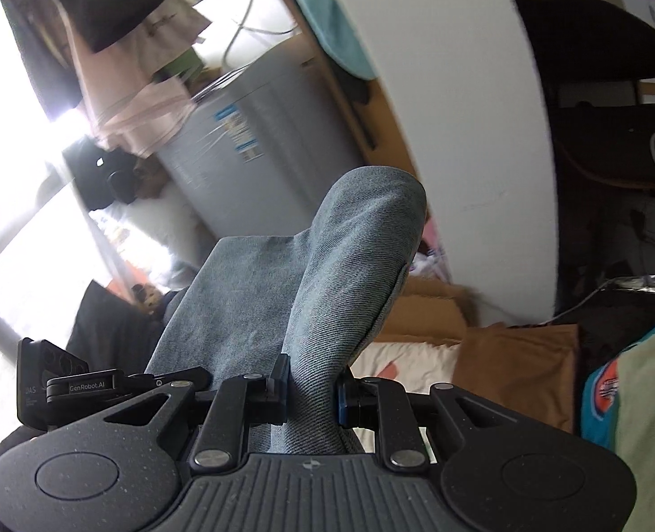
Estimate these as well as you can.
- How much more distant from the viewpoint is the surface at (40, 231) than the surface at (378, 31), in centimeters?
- 46.0 cm, approximately.
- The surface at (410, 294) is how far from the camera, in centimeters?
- The surface at (410, 294) sits about 77.4 cm away.
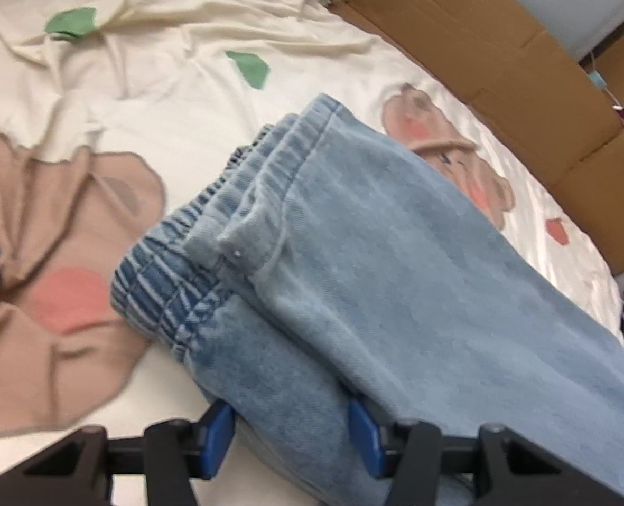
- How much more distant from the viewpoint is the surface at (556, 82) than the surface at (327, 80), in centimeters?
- 12.1 cm, approximately.
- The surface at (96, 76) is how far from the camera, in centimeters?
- The surface at (96, 76) sits about 24.5 cm away.
